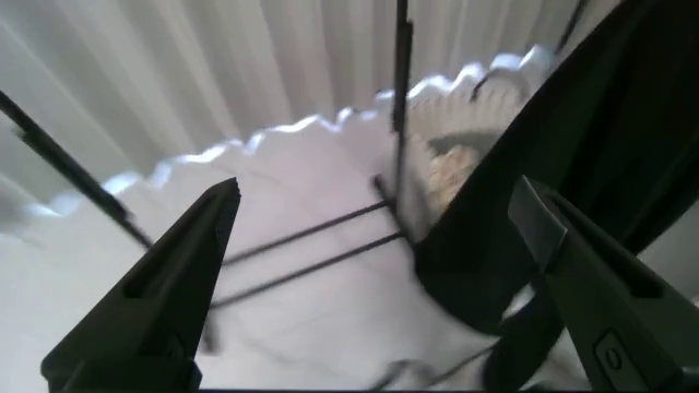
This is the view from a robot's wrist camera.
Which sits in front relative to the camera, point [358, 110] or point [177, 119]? Point [177, 119].
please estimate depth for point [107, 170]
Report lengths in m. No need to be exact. 1.5 metres.
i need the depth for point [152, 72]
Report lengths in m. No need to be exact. 1.2 metres.
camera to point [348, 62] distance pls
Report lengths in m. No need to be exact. 1.5 metres.
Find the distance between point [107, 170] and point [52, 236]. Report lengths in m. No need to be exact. 0.3 metres.
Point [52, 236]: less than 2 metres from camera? Yep.
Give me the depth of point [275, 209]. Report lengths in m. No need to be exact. 1.4 metres.
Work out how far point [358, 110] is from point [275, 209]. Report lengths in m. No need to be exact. 0.6 metres.
